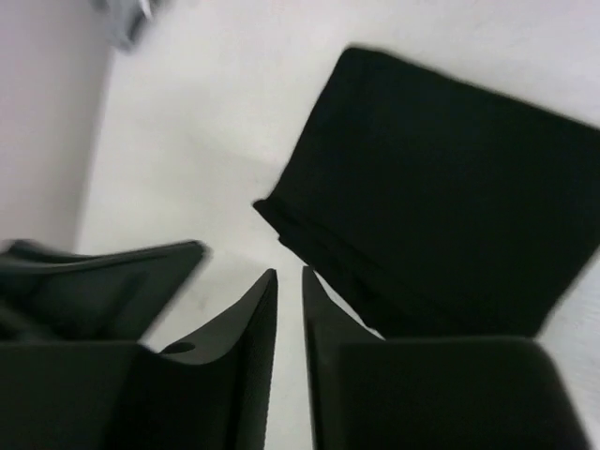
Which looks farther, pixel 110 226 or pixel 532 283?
pixel 110 226

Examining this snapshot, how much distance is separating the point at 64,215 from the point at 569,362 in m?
0.66

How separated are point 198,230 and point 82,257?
18.3cm

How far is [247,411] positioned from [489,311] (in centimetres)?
20.6

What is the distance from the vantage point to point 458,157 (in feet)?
0.82

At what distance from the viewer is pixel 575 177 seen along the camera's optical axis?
0.21 m

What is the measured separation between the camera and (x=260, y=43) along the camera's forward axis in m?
0.37

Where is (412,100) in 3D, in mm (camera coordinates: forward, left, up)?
(272, -82, 95)

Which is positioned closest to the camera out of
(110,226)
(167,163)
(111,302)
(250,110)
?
(111,302)

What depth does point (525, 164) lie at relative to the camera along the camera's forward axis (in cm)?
22.8

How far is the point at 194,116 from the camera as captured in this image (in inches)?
16.36

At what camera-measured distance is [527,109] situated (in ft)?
0.76

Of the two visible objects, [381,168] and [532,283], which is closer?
[532,283]

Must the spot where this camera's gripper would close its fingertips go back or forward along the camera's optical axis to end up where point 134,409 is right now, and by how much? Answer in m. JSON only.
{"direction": "back", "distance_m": 0.115}

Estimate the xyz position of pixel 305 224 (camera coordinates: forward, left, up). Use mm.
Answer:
(320, -3, 3)

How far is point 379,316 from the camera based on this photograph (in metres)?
0.26

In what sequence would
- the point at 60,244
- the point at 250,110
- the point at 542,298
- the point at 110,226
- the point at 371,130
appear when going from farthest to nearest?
1. the point at 60,244
2. the point at 110,226
3. the point at 250,110
4. the point at 371,130
5. the point at 542,298

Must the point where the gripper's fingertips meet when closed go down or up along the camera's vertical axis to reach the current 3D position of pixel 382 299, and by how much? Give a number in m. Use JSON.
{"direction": "down", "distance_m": 0.032}

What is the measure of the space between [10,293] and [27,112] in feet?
1.51

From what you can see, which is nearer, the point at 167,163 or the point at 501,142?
the point at 501,142

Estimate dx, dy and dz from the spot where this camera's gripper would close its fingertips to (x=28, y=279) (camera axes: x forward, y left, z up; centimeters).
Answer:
(3.0, 13.0, -0.6)

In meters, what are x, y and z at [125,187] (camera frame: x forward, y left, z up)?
(0.483, 0.232, 0.053)

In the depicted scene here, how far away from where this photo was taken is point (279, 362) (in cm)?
33.0

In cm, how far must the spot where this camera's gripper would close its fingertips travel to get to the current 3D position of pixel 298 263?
17.7

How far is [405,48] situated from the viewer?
0.932 ft

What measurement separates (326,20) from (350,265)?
0.22m

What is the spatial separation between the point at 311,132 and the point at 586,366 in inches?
9.79
